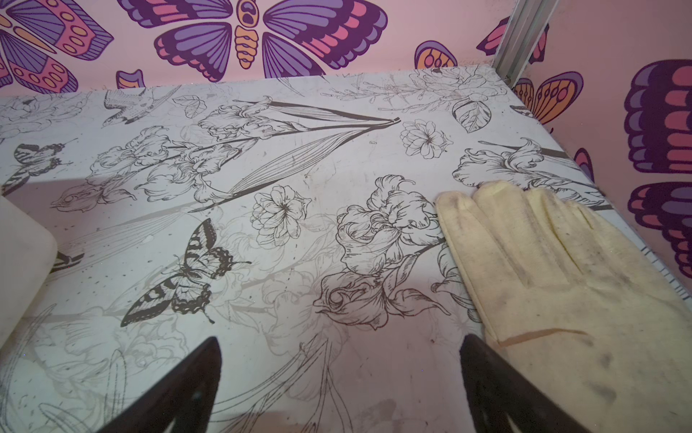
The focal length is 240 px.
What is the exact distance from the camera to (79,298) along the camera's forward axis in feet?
0.600

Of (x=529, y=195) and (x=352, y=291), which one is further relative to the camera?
(x=529, y=195)

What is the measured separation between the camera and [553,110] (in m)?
0.310

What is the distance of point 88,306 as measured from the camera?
0.179 m

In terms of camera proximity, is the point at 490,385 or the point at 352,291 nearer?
the point at 490,385

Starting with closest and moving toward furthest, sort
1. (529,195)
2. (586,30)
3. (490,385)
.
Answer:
(490,385)
(529,195)
(586,30)

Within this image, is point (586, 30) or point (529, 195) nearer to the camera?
point (529, 195)

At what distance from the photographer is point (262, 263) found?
19.7 cm

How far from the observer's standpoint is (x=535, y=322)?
155 millimetres

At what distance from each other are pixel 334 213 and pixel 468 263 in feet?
0.375

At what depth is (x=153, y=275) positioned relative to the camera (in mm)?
192

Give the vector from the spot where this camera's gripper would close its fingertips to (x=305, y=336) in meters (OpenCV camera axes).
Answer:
(-0.024, 0.028, 0.070)

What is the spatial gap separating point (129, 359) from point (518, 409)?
212 mm

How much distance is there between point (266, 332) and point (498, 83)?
41.8 centimetres

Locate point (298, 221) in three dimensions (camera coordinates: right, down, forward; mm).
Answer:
(-37, 7, 221)

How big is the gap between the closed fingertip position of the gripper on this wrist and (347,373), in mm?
71

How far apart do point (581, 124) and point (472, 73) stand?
0.518 feet

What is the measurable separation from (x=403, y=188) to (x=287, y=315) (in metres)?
0.150

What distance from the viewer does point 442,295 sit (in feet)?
0.582

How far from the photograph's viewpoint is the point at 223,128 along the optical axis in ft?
1.004

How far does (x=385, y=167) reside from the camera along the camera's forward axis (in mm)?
256

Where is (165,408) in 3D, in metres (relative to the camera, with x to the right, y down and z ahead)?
(-0.048, 0.050, 0.067)

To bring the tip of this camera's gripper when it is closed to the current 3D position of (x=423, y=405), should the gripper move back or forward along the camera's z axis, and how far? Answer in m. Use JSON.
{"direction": "forward", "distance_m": 0.046}

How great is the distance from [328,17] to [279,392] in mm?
426

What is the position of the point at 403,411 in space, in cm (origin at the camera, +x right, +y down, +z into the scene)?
(3.7, 10.7, 14.0)

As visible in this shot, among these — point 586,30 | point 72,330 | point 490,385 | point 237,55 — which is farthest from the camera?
point 237,55

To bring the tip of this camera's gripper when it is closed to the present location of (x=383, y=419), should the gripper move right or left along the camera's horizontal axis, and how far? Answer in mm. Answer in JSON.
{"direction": "right", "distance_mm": 25}
